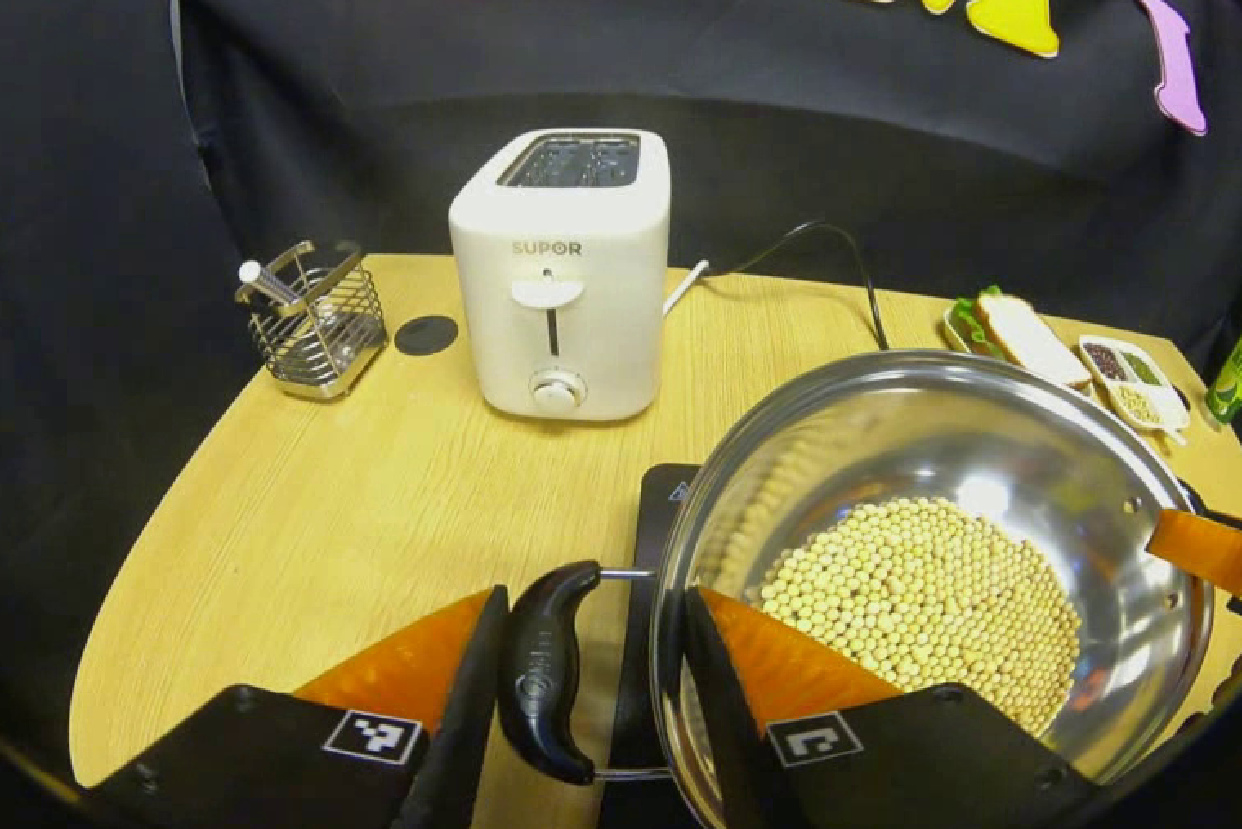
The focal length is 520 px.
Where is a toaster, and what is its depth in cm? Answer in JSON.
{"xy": [561, 205], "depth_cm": 24.0}
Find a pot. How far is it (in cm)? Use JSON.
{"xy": [902, 421], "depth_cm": 20.9}
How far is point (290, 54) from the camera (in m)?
0.378
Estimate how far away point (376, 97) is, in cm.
43.0
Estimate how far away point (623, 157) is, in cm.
34.3
